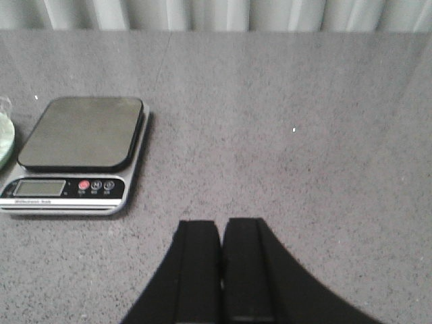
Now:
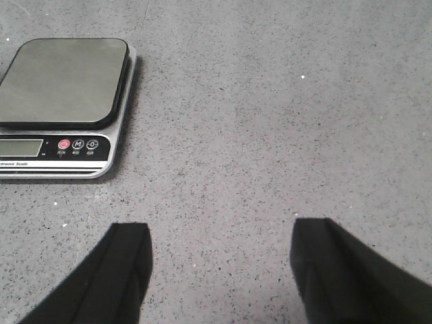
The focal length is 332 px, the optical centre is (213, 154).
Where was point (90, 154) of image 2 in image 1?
[107, 194]
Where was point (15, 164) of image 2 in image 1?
[40, 202]
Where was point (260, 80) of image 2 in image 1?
[257, 132]
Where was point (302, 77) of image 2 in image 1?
[293, 130]
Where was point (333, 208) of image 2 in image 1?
[323, 243]
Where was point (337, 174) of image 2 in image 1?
[326, 213]
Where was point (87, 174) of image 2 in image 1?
[103, 211]
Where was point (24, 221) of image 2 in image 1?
[44, 252]
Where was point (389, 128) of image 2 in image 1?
[371, 174]
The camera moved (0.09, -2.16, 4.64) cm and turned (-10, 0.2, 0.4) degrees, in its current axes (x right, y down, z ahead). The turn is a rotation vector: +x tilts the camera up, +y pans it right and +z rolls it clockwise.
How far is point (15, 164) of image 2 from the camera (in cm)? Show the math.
Match in image 1: (40, 202)
Lens distortion: small
Without the rotation = (40, 202) rotated by (10, -0.2, -0.4) degrees = (40, 145)
Parallax in x = 40 − 15 = 25 px
Pixels from centre = 40 − 213 = -173 px
Depth = (focal length × move right − pixels from centre × move ahead) ÷ parallax = (332 × 0.09 − (-173) × 4.64) ÷ 25 = (29.88 − (-802.72)) ÷ 25 = 832.6 ÷ 25 = 33.3 cm
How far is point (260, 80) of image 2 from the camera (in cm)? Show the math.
Match in image 1: (257, 132)
Lens distortion: small
Without the rotation = (257, 132) rotated by (10, -0.2, -0.4) degrees = (257, 72)
Parallax in y = 72 − 80 = -8 px, too small to triangulate
Depth by eye ≈ 43.0 cm
